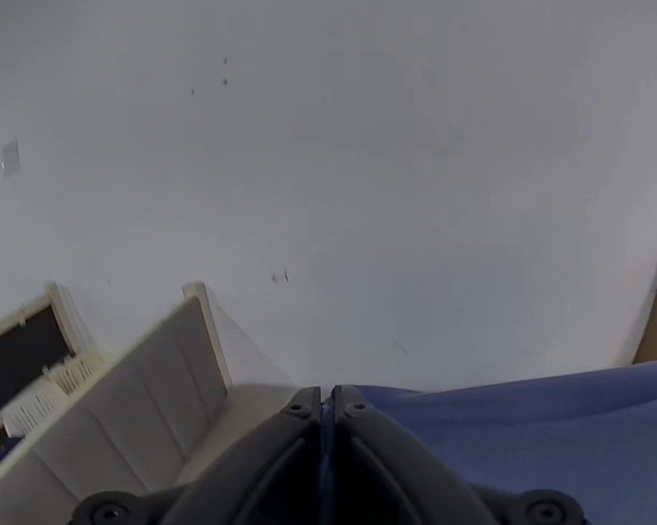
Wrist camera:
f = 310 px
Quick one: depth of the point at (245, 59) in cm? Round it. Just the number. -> 66
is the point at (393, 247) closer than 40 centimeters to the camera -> no
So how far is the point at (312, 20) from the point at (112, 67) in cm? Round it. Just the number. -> 66
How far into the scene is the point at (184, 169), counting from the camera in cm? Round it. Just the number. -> 79
